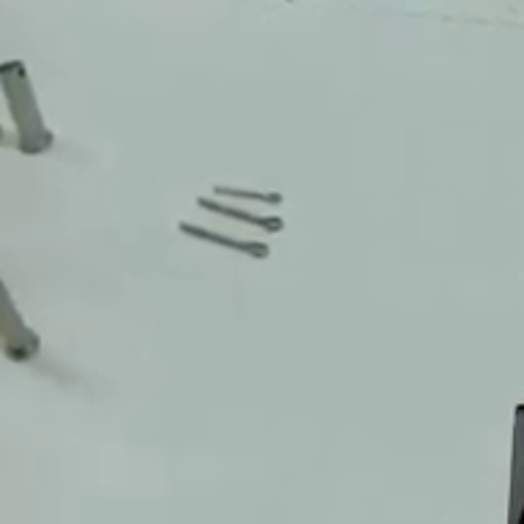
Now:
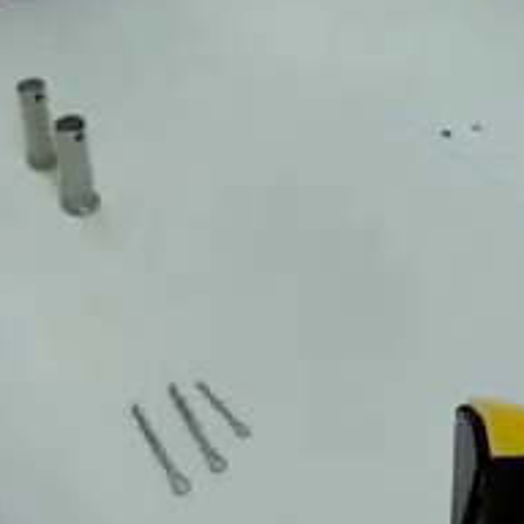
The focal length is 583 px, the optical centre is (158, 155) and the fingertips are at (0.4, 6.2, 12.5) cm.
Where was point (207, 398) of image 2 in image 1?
[232, 194]
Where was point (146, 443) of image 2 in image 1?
[203, 239]
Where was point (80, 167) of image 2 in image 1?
[30, 108]
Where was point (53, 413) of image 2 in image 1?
[118, 259]
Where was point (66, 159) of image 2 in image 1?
[17, 102]
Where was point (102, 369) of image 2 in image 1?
[135, 214]
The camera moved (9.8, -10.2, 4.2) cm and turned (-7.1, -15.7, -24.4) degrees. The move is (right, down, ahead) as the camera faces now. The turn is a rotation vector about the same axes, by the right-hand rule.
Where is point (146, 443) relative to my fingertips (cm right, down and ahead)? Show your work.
Same point in image 1: (203, 239)
Lens distortion: too large to triangulate
Depth ~ 24.8 cm
Right of the camera ~ -0.6 cm
Down from the camera ~ 13.4 cm
Offset = (right, down, depth) - fingertips = (-0.6, 13.4, 24.8) - (0.4, 6.2, 12.5) = (-1.0, 7.2, 12.3) cm
If I closed now, would that point be between the fingertips? no
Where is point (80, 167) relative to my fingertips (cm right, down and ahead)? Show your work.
Same point in image 1: (30, 108)
Lens distortion: small
Corrected for the turn = (30, 108) rotated by (7.1, 15.7, 24.4) degrees = (233, 22)
Shift in x = 233 - 80 = 153 px
Pixels from centre = 233 - 158 = 75 px
Depth = (focal length * move right - pixels from centre * move ahead) / shift = (583 * 9.8 - 75 * 4.2) / 153 = (5713.4 - 315) / 153 = 5398.4 / 153 = 35.3 cm
Right of the camera = (x - centre x) * depth / focal length = (80 - 158) * 35.3 / 583 = -4.7 cm
Down from the camera = (y - centre y) * depth / focal length = (167 - 155) * 35.3 / 583 = 0.7 cm
Offset = (right, down, depth) - fingertips = (-4.7, 0.7, 35.3) - (0.4, 6.2, 12.5) = (-5.1, -5.5, 22.8) cm
If I closed now, would that point be between the fingertips? no
